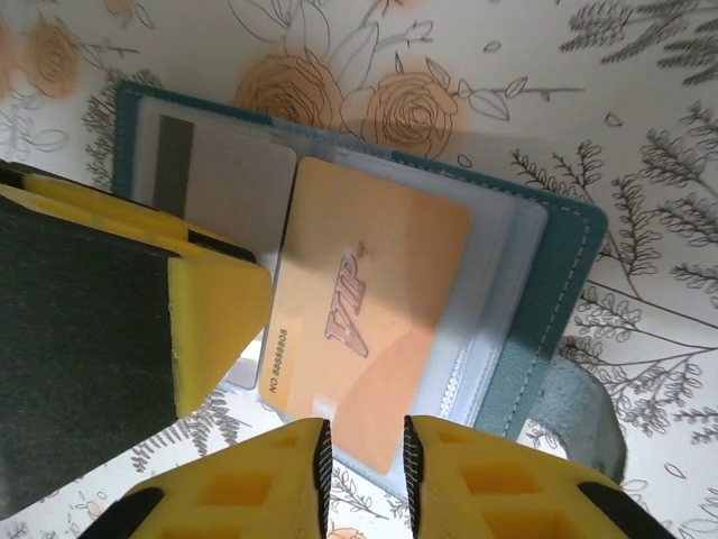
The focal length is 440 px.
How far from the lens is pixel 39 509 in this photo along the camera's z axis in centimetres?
24.9

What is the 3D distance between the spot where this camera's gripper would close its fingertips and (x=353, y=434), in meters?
0.046

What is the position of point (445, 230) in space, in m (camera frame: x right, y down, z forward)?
(0.021, -0.010, 0.111)

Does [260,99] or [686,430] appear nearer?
[686,430]

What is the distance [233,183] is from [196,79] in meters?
0.040

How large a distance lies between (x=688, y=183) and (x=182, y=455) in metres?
0.211

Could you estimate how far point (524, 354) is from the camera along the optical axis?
11.4 centimetres

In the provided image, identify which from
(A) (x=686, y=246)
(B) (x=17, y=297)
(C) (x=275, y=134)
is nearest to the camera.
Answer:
(B) (x=17, y=297)

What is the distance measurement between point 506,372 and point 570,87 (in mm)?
75

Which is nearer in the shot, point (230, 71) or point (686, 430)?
point (686, 430)

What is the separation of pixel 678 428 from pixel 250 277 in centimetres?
12.2

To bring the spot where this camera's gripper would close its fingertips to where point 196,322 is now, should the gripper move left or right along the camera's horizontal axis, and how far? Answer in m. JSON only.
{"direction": "left", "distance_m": 0.035}

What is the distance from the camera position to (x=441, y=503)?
2.35 inches

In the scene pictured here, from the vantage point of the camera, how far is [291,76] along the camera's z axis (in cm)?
13.6

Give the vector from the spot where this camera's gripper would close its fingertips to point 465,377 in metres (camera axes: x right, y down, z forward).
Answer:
(0.027, -0.006, 0.025)

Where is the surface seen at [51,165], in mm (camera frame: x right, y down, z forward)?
(-131, -44, 182)

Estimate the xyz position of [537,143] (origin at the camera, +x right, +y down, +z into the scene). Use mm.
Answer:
(47, -33, 116)

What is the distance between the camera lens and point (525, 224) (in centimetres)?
10.3

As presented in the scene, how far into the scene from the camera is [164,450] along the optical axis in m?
0.198

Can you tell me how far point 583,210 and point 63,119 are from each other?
192 millimetres

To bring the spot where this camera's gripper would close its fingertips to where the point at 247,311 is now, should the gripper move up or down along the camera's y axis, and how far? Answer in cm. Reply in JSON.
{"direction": "up", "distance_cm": 2.5}

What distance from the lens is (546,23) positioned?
0.109 meters

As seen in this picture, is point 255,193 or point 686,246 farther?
point 255,193

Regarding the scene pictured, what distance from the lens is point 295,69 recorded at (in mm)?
135

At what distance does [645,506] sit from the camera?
0.128 m

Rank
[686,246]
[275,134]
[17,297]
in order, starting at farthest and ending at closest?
[275,134], [686,246], [17,297]

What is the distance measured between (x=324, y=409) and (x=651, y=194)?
4.36 inches
